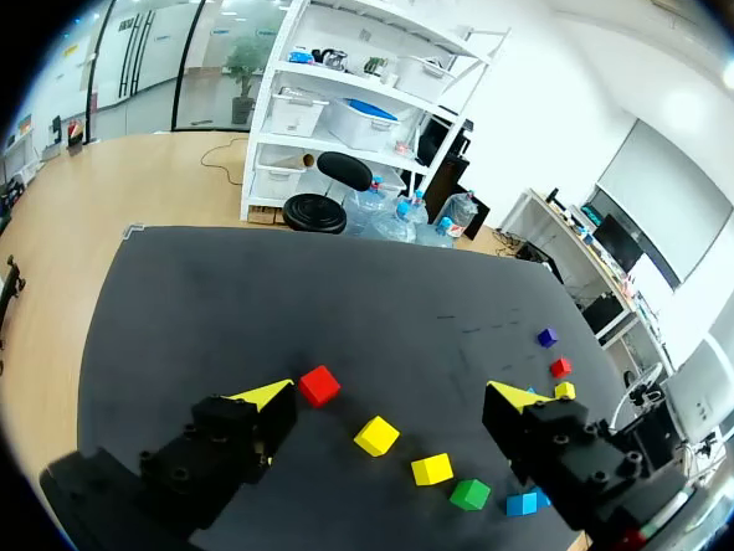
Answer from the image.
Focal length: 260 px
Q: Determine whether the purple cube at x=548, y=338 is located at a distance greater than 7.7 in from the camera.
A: Yep.
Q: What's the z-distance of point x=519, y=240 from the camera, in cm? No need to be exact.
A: Approx. 298 cm.
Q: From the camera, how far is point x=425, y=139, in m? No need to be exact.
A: Approx. 1.78 m.
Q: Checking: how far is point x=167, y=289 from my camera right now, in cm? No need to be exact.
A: Approx. 27 cm.
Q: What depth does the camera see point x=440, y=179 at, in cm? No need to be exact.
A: Approx. 187 cm.
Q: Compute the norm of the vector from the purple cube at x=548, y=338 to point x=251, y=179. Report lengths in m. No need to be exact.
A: Approx. 1.57 m.
